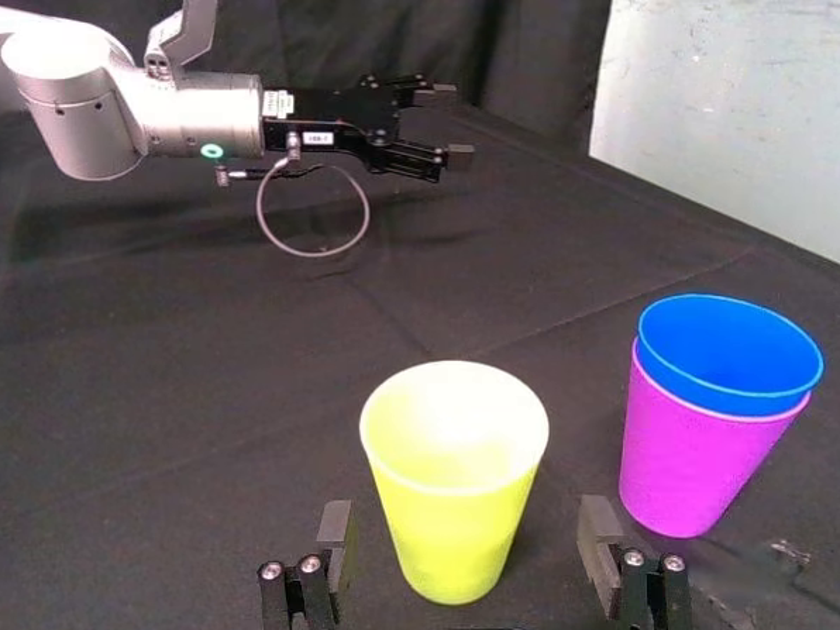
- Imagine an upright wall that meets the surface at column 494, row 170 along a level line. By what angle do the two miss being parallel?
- 90°
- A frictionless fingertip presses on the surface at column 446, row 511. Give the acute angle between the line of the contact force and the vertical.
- 84°
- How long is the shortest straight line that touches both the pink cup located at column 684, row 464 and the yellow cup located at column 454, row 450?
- 45 millimeters
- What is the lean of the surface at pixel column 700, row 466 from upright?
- 7°
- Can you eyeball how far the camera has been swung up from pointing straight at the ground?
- 56°
